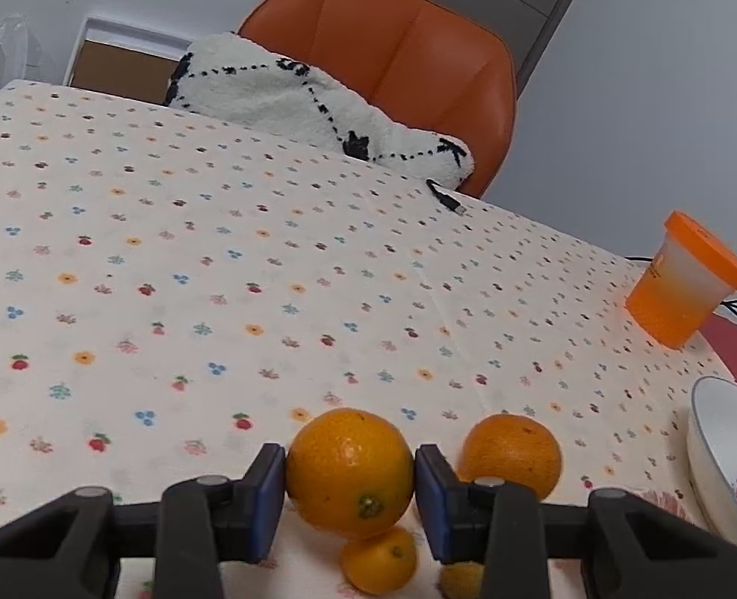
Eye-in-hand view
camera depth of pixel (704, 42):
109 centimeters
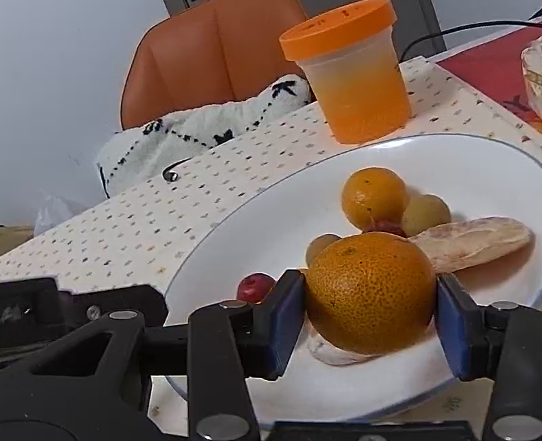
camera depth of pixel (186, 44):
100 centimeters
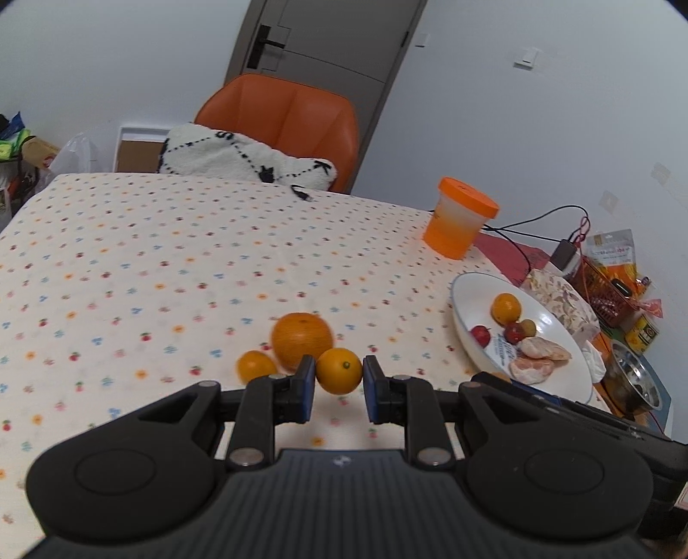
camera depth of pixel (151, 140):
120 centimeters
